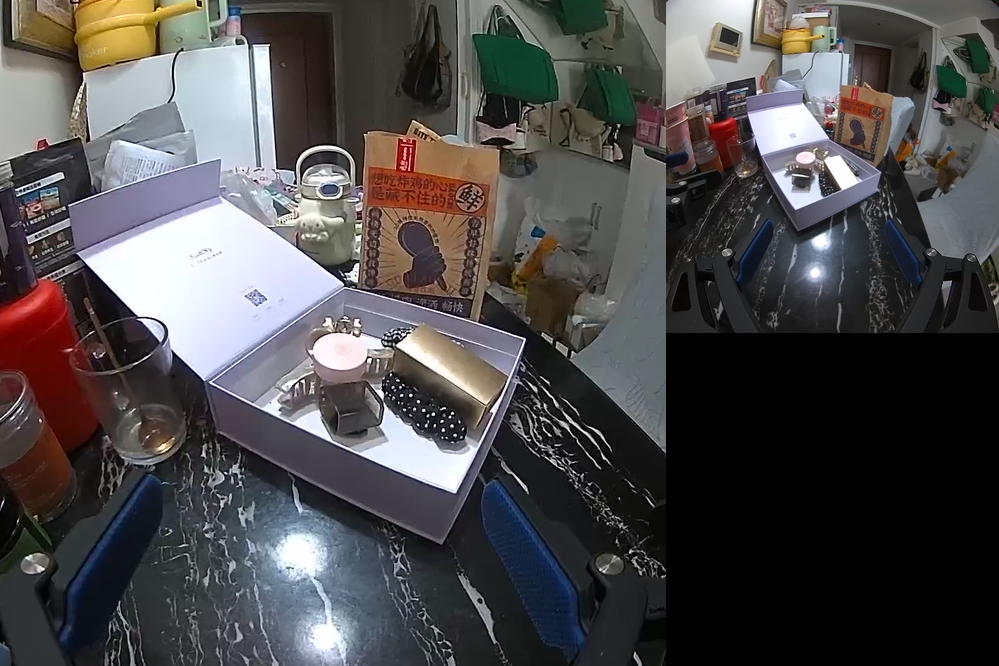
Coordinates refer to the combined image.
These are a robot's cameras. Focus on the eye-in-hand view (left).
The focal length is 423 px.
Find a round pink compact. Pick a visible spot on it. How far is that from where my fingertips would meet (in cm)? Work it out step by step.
Where the fingertips would meet: at (318, 466), depth ≈ 13.1 cm
Round pink compact: at (339, 356), depth ≈ 37.9 cm
Forward = object depth − fingertip depth = 37.9 − 13.1 = 24.8 cm
Right of the fingertips ≈ 1.9 cm
Down from the fingertips ≈ -3.5 cm
Total distance = √(forward² + right² + down²) = √(24.8² + 1.9² + (-3.5)²) = 25.1 cm
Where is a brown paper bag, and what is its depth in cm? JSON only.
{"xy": [424, 229], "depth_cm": 45.6}
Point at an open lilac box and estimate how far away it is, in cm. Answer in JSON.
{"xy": [389, 496], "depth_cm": 28.4}
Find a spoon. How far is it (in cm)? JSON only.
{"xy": [104, 339], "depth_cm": 33.9}
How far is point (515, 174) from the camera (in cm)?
195.6
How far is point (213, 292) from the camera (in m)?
0.42
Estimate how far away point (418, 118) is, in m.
2.29
